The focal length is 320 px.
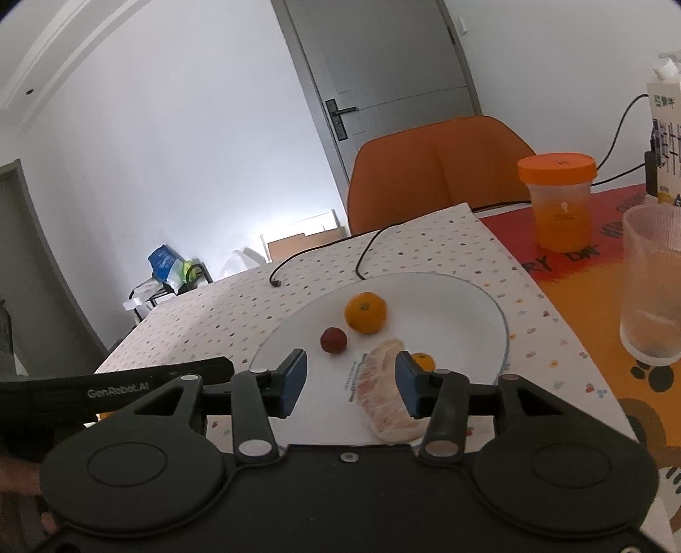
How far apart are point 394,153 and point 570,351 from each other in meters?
0.61

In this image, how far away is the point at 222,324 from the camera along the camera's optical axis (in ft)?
1.41

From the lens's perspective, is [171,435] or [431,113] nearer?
[171,435]

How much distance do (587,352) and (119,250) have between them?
2565mm

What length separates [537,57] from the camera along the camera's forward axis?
713 mm

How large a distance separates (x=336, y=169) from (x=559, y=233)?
145.8cm

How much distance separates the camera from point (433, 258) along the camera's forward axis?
1.318 ft

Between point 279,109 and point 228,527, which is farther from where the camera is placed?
point 279,109

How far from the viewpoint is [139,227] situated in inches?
71.78

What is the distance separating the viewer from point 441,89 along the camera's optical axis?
1.39 metres

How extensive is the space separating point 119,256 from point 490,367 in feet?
8.30

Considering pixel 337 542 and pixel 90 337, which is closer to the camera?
pixel 337 542

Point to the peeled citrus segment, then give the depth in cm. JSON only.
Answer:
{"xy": [385, 396], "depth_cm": 19.4}

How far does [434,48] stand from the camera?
1.28m

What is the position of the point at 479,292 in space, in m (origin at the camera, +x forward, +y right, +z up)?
(0.242, 0.104, -0.008)

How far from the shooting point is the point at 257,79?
1410mm

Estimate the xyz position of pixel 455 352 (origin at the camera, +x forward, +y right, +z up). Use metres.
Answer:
(0.232, 0.081, -0.054)

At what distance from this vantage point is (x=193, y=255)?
1.91 meters
